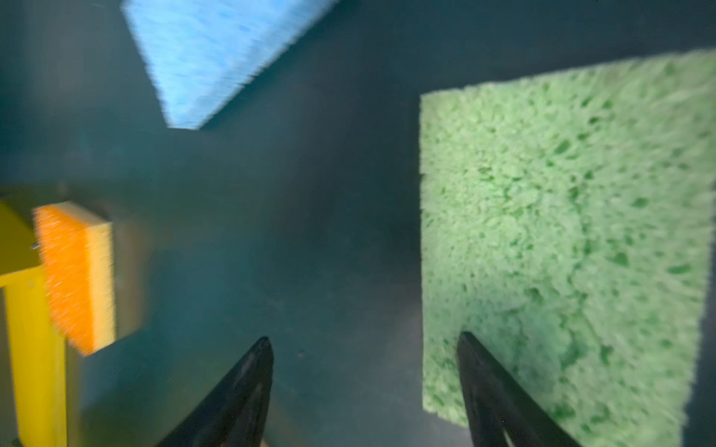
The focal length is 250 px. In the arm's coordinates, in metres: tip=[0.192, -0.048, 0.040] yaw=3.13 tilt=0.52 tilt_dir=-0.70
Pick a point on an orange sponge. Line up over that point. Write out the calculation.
Orange sponge: pixel (73, 231)
Spot straight below the gripper: (383, 307)
Offset right in the image ≈ -0.259 m
Offset up in the image ≈ 0.014 m
Image right, in the arm's axes = (cos(yaw), sin(yaw)) = (cos(3.13), sin(3.13)) = (-1.000, 0.012)
Image up, in the arm's axes = (-sin(yaw), cos(yaw)) = (-0.012, -1.000)
Move = offset right × image right + offset up × image up = -0.259 × (-1.000, 0.012) + 0.014 × (-0.012, -1.000) = (0.259, -0.017) m
Target = tip + move = (0.192, -0.048) + (0.259, -0.017) = (0.451, -0.065) m
Length of the move = √(0.259² + (-0.017)²) = 0.260 m
Lined up already (within 0.02 m)? 0.260 ≥ 0.02, so no
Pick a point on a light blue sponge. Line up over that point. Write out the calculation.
Light blue sponge: pixel (207, 45)
Spot straight below the gripper: (383, 307)
Offset right in the image ≈ -0.088 m
Offset up in the image ≈ 0.120 m
Image right, in the arm's axes = (cos(yaw), sin(yaw)) = (cos(3.13), sin(3.13)) = (-1.000, 0.012)
Image up, in the arm's axes = (-sin(yaw), cos(yaw)) = (-0.012, -1.000)
Move = offset right × image right + offset up × image up = -0.088 × (-1.000, 0.012) + 0.120 × (-0.012, -1.000) = (0.087, -0.121) m
Target = tip + move = (0.192, -0.048) + (0.087, -0.121) = (0.279, -0.169) m
Length of the move = √(0.087² + (-0.121)²) = 0.149 m
Lined up already (within 0.02 m)? 0.149 ≥ 0.02, so no
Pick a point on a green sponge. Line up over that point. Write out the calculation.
Green sponge: pixel (568, 163)
Spot straight below the gripper: (383, 307)
Offset right in the image ≈ 0.063 m
Offset up in the image ≈ 0.066 m
Image right, in the arm's axes = (cos(yaw), sin(yaw)) = (cos(3.13), sin(3.13)) = (-1.000, 0.012)
Image up, in the arm's axes = (-sin(yaw), cos(yaw)) = (-0.012, -1.000)
Move = offset right × image right + offset up × image up = 0.063 × (-1.000, 0.012) + 0.066 × (-0.012, -1.000) = (-0.064, -0.065) m
Target = tip + move = (0.192, -0.048) + (-0.064, -0.065) = (0.128, -0.113) m
Length of the move = √((-0.064)² + (-0.065)²) = 0.091 m
Lined up already (within 0.02 m)? 0.091 ≥ 0.02, so no
